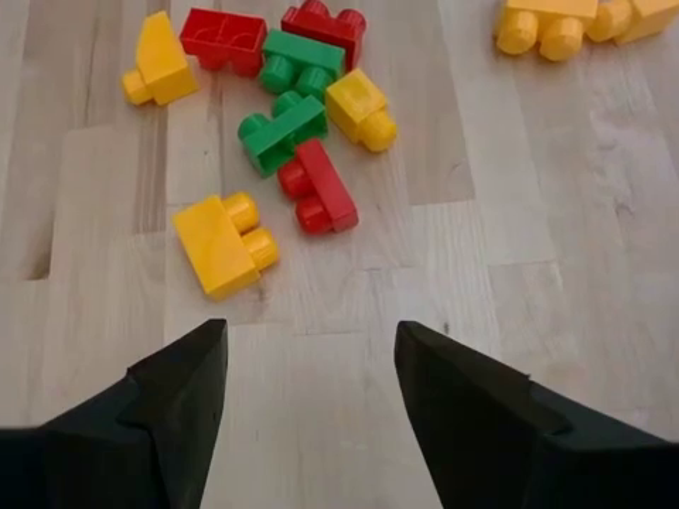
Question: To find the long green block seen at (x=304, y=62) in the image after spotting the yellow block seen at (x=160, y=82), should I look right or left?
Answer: right

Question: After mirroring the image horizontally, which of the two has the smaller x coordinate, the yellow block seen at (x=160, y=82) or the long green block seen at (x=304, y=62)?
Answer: the long green block

